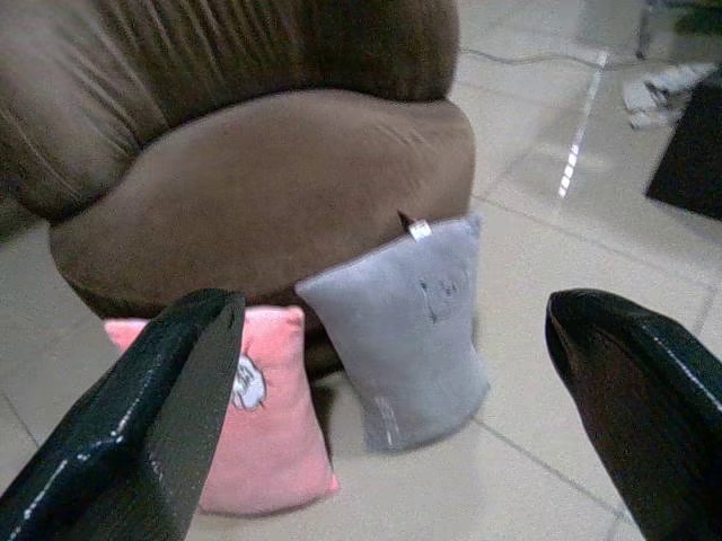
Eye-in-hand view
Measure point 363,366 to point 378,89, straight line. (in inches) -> 22.5 inches
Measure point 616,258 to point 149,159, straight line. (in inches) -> 39.6 inches
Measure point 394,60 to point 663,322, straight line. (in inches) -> 35.0 inches
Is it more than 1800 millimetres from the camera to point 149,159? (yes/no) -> No
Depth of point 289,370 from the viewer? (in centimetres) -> 61.5 centimetres
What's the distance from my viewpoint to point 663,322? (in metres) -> 0.076 metres
